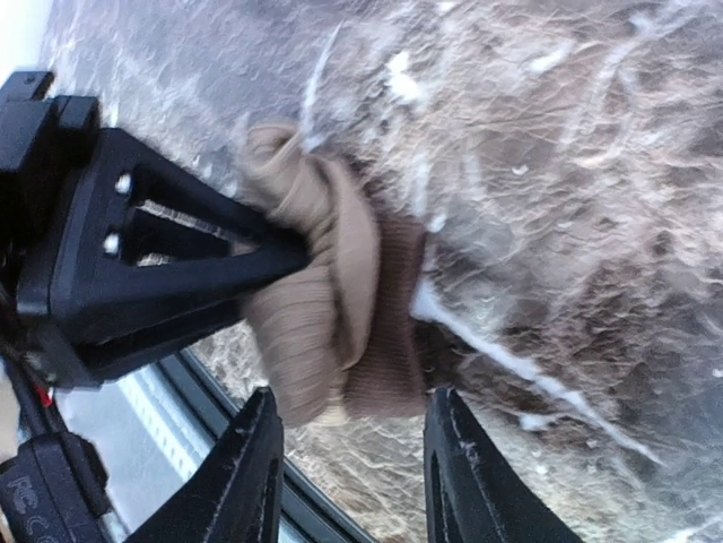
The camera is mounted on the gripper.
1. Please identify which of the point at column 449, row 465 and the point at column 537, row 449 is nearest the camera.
The point at column 449, row 465 is nearer.
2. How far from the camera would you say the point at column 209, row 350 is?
Depth: 8 in.
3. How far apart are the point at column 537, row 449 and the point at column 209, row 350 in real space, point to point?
roughly 6 in
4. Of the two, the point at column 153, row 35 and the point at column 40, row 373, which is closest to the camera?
It's the point at column 40, row 373.
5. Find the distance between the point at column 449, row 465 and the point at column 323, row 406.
2 in or so.
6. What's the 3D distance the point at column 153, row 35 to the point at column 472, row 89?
I get 8 in.
